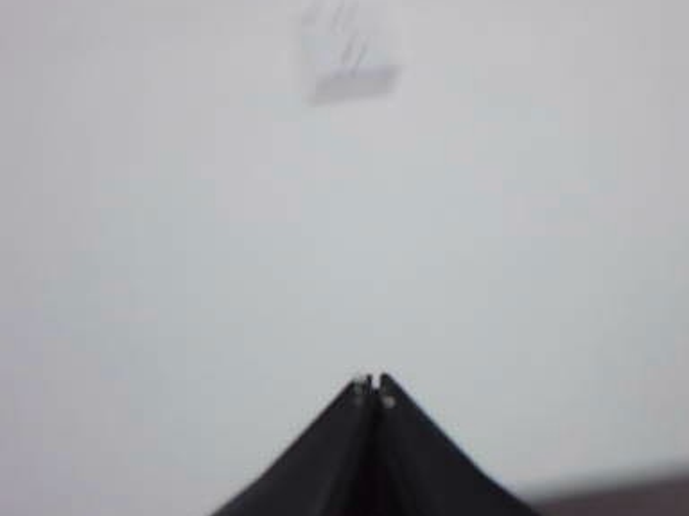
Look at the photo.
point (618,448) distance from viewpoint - 0.87 meters
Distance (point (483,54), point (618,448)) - 0.44 meters
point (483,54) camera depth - 0.80 meters
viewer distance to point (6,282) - 0.79 meters
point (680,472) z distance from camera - 0.85 meters
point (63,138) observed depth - 0.79 meters
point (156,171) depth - 0.79 meters
